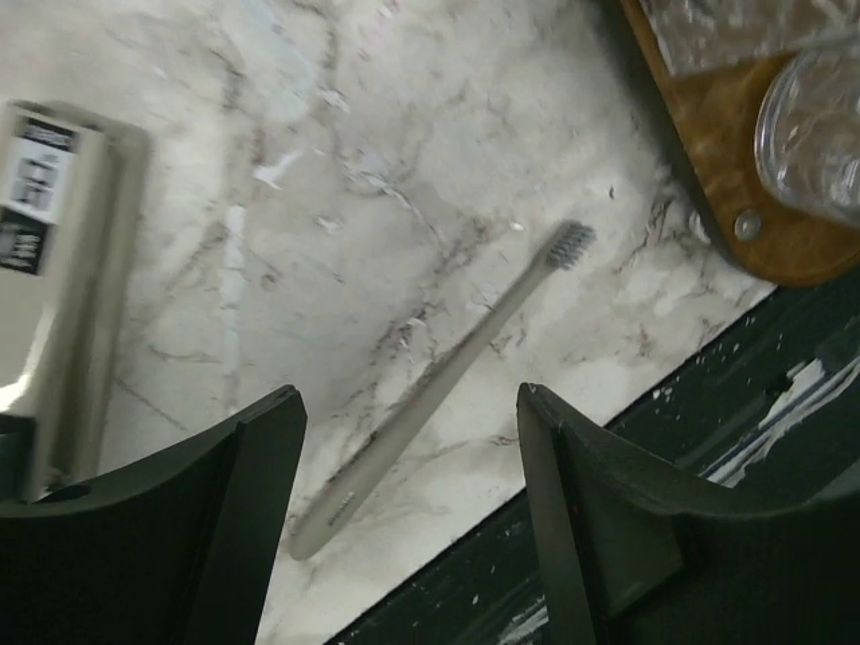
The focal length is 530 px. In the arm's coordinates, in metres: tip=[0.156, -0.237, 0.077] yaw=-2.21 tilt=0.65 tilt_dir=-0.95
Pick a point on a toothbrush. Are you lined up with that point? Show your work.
Toothbrush: at (356, 480)
Going straight down, the gripper lands at: (378, 336)
Gap right in the picture: about -0.011 m
Gap up in the picture: about -0.063 m
Picture right, in the arm's axes = (cos(yaw), sin(yaw)) = (cos(-2.21), sin(-2.21)) = (-0.597, -0.803)
Picture up, in the arm's axes = (-sin(yaw), cos(yaw)) = (0.803, -0.597)
Move = gap right * picture right + gap up * picture up = -0.011 * (-0.597, -0.803) + (-0.063) * (0.803, -0.597) = (-0.044, 0.046) m
Goal = tip + move = (0.156, -0.237) + (-0.044, 0.046) = (0.112, -0.191) m
Distance to move = sqrt((-0.044)^2 + 0.046^2) = 0.064 m
Lined up (within 0.02 m)? 0.064 >= 0.02, so no
